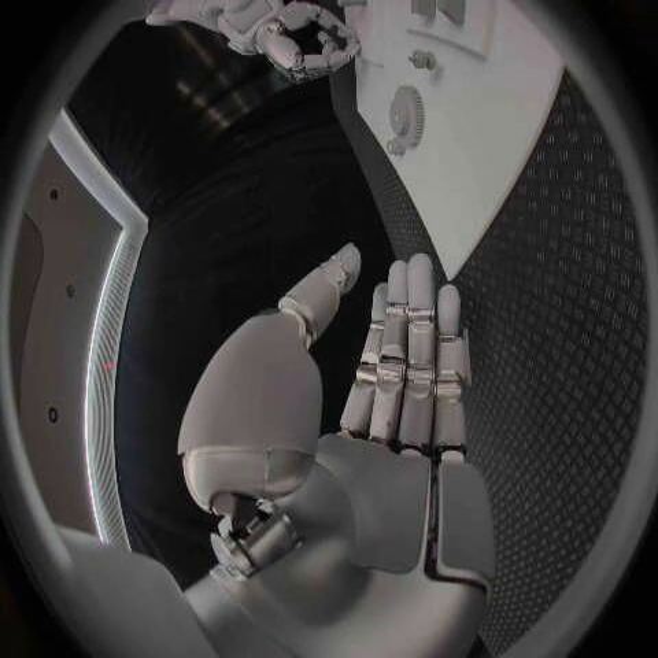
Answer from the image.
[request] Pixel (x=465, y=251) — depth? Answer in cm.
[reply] Estimated at 15.0cm.
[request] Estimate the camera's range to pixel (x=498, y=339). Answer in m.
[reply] Approximately 0.126m.
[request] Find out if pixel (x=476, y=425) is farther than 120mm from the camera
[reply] Yep
